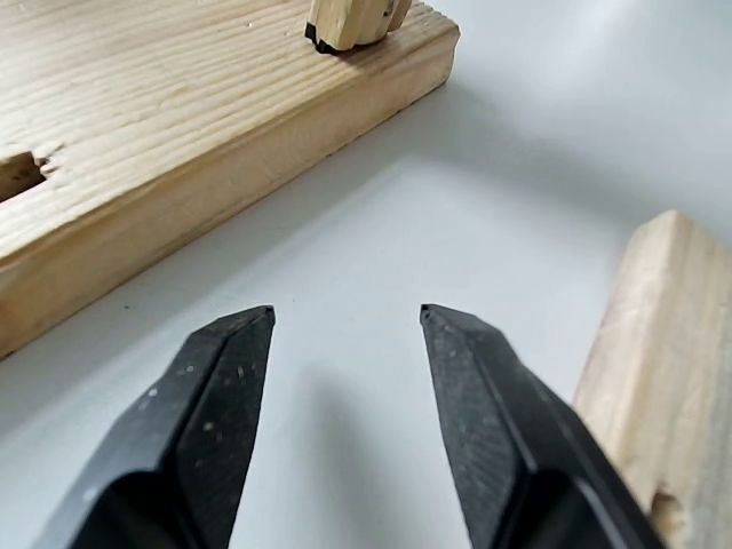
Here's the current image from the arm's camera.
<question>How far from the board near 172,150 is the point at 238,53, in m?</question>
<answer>A string stretched from the point at 238,53 to the board near 172,150 would measure 0.058m.</answer>
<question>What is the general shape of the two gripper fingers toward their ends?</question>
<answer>Tapered to narrow tips</answer>
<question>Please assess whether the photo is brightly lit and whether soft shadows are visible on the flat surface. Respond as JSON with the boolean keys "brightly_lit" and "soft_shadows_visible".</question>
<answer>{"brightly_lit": true, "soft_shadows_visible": true}</answer>
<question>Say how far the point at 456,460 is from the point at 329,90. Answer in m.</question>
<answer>Between the point at 456,460 and the point at 329,90, the distance is 0.131m.</answer>
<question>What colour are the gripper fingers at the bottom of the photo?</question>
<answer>Black</answer>
